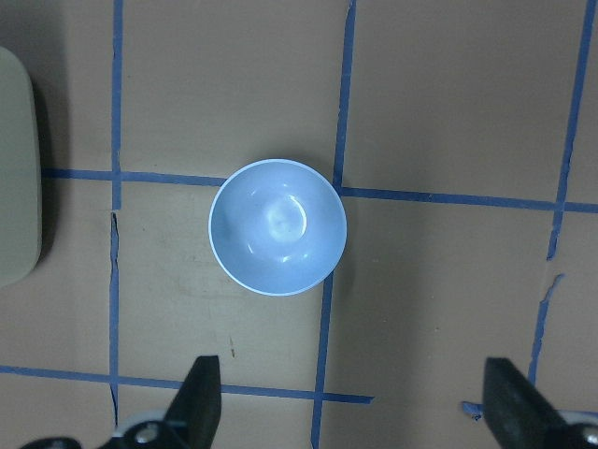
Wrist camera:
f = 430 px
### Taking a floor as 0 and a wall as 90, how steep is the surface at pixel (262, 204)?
Approx. 18°

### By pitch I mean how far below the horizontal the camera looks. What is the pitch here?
Approx. 81°

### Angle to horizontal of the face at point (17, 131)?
Approx. 45°

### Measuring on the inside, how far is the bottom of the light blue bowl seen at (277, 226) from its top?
Approx. 5 cm

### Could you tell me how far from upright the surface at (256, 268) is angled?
Approx. 28°

